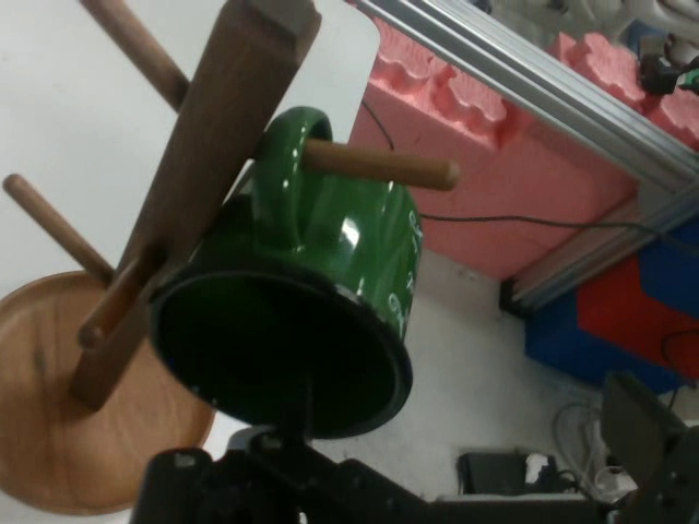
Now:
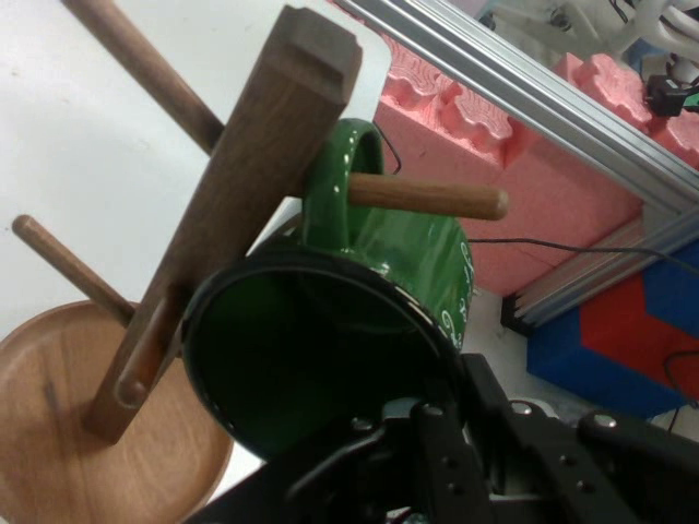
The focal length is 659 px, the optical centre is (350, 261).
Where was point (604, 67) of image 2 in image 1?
[597, 46]
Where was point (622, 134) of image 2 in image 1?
[614, 113]
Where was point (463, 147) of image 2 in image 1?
[458, 130]
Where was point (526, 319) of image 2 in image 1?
[524, 302]
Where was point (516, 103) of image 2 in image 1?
[509, 84]
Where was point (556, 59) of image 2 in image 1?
[551, 40]
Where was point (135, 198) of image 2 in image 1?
[124, 175]
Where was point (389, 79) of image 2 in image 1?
[381, 62]
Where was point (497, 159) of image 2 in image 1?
[492, 142]
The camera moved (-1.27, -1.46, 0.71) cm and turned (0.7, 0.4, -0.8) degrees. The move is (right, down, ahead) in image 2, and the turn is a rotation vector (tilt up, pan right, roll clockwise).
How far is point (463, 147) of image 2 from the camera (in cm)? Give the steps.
In image 1: (458, 130)
Lens distortion: small
With the camera's turn undone = (458, 130) rotated by (-0.7, -0.4, 0.8) degrees = (455, 140)
Disparity in x = 455 − 463 = -8 px, too small to triangulate
Estimated depth ≈ 111.8 cm
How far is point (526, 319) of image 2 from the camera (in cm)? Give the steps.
In image 1: (524, 302)
Lens distortion: small
With the camera's turn undone = (524, 302) rotated by (-0.7, -0.4, 0.8) degrees = (519, 312)
Disparity in x = 519 − 526 = -7 px, too small to triangulate
Estimated depth ≈ 137.4 cm
